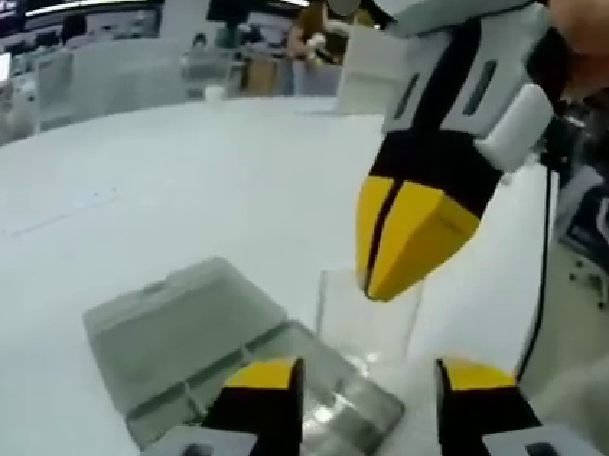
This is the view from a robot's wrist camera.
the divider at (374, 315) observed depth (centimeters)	11.7
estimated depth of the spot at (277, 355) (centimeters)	24.1
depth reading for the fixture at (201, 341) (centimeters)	24.7
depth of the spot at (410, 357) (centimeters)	26.9
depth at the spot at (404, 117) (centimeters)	12.2
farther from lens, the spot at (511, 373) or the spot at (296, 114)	spot at (296, 114)
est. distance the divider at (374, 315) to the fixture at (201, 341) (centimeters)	18.8
